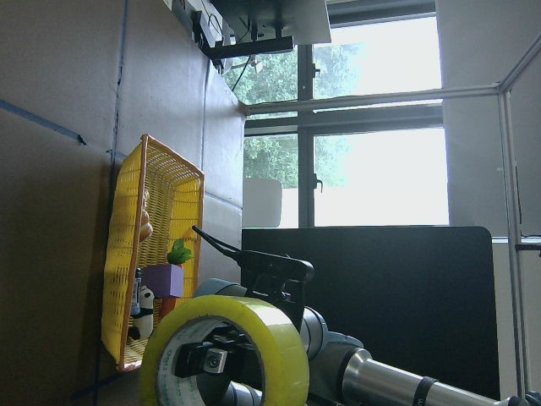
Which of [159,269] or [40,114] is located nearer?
[40,114]

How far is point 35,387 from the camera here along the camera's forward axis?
20.53 inches

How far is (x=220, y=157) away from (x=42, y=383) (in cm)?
83.9

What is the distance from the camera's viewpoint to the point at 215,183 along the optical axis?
3.963ft

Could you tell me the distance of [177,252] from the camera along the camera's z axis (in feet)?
2.793

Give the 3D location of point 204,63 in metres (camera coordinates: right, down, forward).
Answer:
(-0.194, -0.418, 1.155)

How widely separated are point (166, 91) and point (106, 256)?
1.388ft

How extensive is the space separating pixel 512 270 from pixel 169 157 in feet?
3.596

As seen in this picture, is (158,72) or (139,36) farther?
(158,72)

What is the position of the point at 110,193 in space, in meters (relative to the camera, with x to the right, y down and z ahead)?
(-0.284, -0.021, 0.695)

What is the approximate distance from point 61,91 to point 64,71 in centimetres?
3.3

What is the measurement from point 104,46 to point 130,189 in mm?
256

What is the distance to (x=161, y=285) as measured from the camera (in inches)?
30.00

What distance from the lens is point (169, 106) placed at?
0.922 meters

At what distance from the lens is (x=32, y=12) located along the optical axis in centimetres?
53.2

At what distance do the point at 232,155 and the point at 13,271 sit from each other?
939mm

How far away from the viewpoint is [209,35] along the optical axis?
1.265 m

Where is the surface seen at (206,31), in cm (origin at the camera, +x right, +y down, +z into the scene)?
(-20.3, -54.9, 124.4)

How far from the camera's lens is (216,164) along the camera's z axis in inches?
48.40

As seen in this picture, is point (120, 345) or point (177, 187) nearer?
point (120, 345)

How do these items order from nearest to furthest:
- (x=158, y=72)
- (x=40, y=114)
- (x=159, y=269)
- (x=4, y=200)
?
(x=4, y=200)
(x=40, y=114)
(x=159, y=269)
(x=158, y=72)

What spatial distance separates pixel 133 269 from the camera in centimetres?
63.5

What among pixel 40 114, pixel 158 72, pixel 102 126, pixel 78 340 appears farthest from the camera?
pixel 158 72
